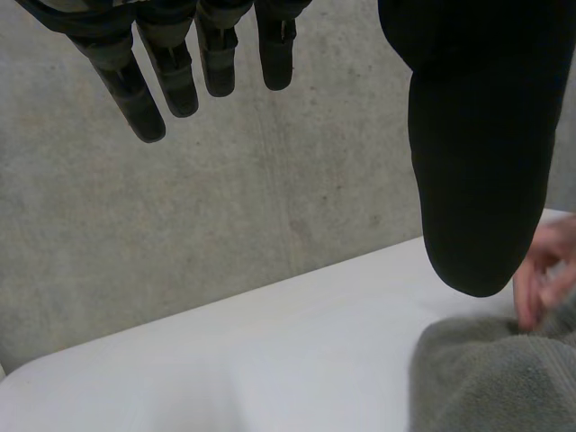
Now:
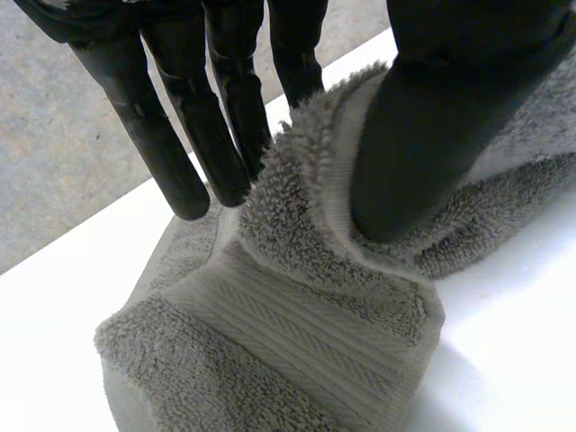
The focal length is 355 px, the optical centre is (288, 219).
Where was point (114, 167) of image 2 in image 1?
[191, 286]
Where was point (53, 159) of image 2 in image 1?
[150, 269]
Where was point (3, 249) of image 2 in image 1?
[84, 326]
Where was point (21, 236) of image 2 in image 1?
[101, 319]
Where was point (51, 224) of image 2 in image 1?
[127, 317]
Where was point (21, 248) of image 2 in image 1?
[97, 329]
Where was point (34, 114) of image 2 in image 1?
[152, 235]
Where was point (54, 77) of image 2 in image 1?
[177, 213]
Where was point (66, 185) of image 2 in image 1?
[150, 290]
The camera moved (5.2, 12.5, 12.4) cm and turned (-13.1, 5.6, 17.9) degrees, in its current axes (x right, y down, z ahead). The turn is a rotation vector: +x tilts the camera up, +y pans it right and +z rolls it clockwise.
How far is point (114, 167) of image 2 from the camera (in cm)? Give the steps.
In image 1: (191, 286)
Lens distortion: small
Without the rotation = (191, 286) rotated by (13.1, -5.6, -17.9) degrees = (169, 238)
Shift in y = 238 - 167 = 71 px
Pixels from centre = 238 - 219 = 19 px
Depth = (focal length · move down - pixels from centre · move ahead) / shift = (355 · 12.5 - 19 · 12.4) / 71 = (4437.5 - 235.6) / 71 = 4201.9 / 71 = 59.2 cm
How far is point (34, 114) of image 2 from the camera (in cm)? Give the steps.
In image 1: (152, 235)
Lens distortion: small
Without the rotation = (152, 235) rotated by (13.1, -5.6, -17.9) degrees = (110, 202)
Shift in y = 202 - 114 = 88 px
Pixels from centre = 202 - 219 = -17 px
Depth = (focal length · move down - pixels from centre · move ahead) / shift = (355 · 12.5 - (-17) · 12.4) / 88 = (4437.5 - (-210.8)) / 88 = 4648.3 / 88 = 52.8 cm
